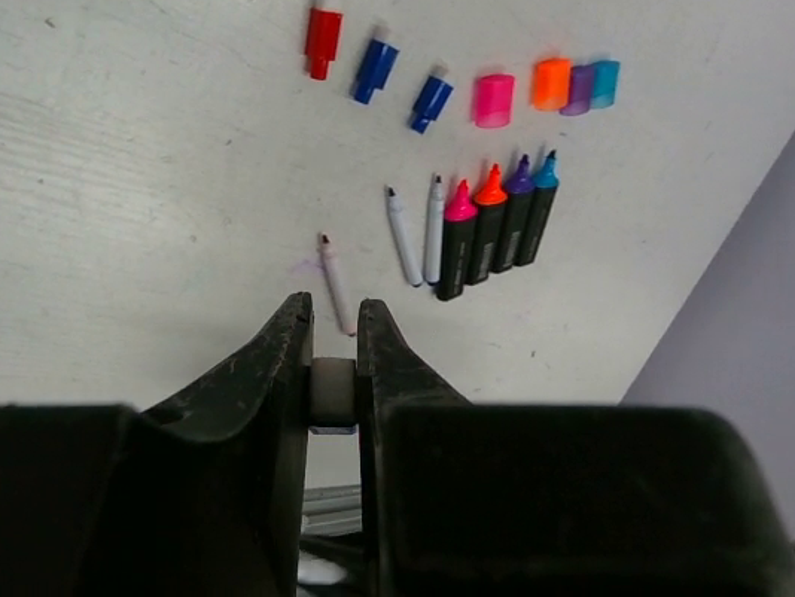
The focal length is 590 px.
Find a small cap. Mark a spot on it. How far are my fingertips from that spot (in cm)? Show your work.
Where the fingertips would meet: pixel (338, 311), depth ≈ 14.9 cm
Small cap: pixel (329, 393), depth ≈ 11.8 cm
Ahead = object depth - fingertip depth = 11.8 - 14.9 = -3.1 cm
Right of the fingertips ≈ -0.1 cm
Down from the fingertips ≈ 1.3 cm
Distance = √(ahead² + right² + down²) = √((-3.1)² + (-0.1)² + 1.3²) = 3.4 cm
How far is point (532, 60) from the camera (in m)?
0.391
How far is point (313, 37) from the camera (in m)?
0.290
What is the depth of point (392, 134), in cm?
35.4
